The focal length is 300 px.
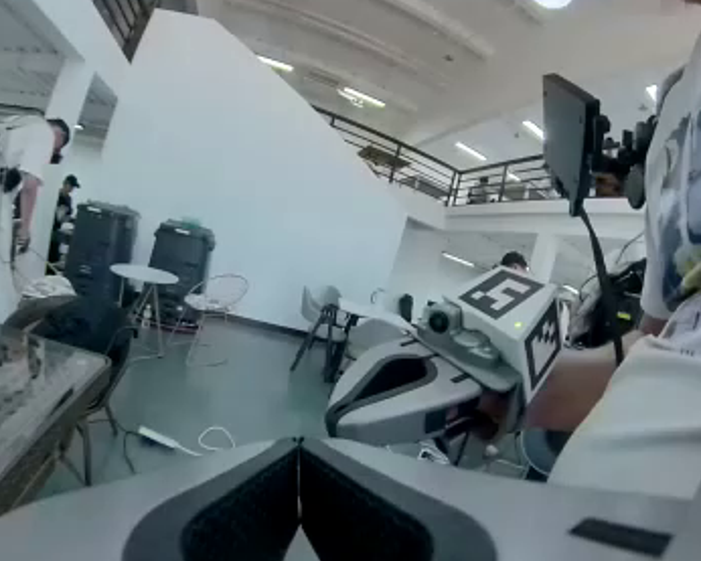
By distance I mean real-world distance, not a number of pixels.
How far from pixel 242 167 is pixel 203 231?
1.118m

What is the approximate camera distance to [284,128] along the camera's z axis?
3618 millimetres

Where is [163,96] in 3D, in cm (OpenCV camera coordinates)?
(-215.9, -228.2, 294.2)

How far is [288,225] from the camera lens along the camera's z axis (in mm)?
3803

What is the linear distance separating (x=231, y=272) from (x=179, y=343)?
1185 millimetres

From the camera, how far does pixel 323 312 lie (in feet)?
9.761

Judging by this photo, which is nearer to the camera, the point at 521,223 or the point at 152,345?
the point at 152,345

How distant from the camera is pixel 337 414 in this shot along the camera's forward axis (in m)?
0.189

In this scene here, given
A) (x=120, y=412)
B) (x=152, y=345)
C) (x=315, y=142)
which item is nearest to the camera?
(x=120, y=412)

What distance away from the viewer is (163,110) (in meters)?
2.972

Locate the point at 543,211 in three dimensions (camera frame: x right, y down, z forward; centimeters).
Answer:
(294.8, -103.5, 439.0)

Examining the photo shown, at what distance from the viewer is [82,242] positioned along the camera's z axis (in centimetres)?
226.8

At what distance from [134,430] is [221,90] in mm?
3767

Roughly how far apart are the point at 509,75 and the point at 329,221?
4.820 m

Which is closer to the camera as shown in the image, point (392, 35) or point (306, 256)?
point (306, 256)

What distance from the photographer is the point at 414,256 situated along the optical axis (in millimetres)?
6449

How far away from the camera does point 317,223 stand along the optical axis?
395.3cm

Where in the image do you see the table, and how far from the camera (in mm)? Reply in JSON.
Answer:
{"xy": [27, 412], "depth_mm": 395}
